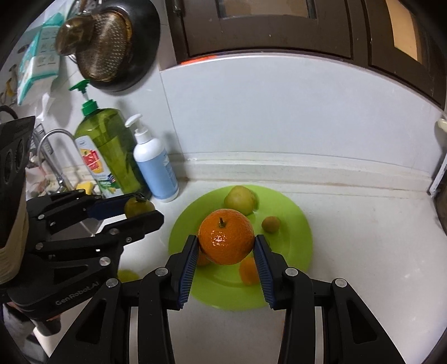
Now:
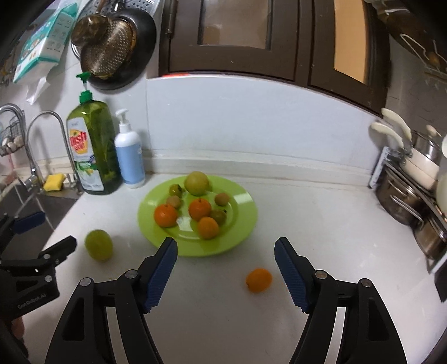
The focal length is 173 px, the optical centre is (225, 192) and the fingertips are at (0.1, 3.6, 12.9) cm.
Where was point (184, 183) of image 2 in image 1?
[224, 202]
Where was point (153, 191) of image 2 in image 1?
[187, 211]
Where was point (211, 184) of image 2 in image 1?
[257, 201]
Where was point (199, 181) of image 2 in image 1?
[243, 201]
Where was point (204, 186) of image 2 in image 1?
[249, 206]
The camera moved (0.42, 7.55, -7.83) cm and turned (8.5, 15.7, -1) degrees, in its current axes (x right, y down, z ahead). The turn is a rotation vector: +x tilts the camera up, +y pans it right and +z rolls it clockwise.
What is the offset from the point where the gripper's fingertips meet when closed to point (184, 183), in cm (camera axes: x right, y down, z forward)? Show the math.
Same point in image 1: (224, 202)
Lens distortion: small
Without the rotation = (224, 202) rotated by (-8.5, -15.7, 1) degrees = (174, 229)
Parallax in y = 229 - 183 = 46 px
Pixels from centre = 229 - 192 = 37 px
Depth = (focal length · move down - pixels from centre · move ahead) / parallax = (173 · 7.55 - 37 · (-7.83)) / 46 = (1306.15 - (-289.71)) / 46 = 1595.86 / 46 = 34.7 cm
Right of the camera ≈ -8.6 cm
Down from the camera ≈ -1.8 cm
Offset = (right, down, depth) - fingertips = (-8.6, -1.8, 34.7) - (0.1, 3.6, 12.9) = (-8.7, -5.4, 21.8) cm
Between the fingers? no
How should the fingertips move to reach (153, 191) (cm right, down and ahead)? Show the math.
Same point in image 1: (187, 211)
Lens distortion: small
Without the rotation = (187, 211) rotated by (-8.5, -15.7, 1) degrees = (130, 240)
Parallax in y = 240 - 191 = 49 px
Pixels from centre = 240 - 192 = 48 px
Depth = (focal length · move down - pixels from centre · move ahead) / parallax = (173 · 7.55 - 48 · (-7.83)) / 49 = (1306.15 - (-375.84)) / 49 = 1681.99 / 49 = 34.3 cm
Right of the camera ≈ -15.3 cm
Down from the camera ≈ -0.2 cm
Offset = (right, down, depth) - fingertips = (-15.3, -0.2, 34.3) - (0.1, 3.6, 12.9) = (-15.4, -3.8, 21.4) cm
Between the fingers? no
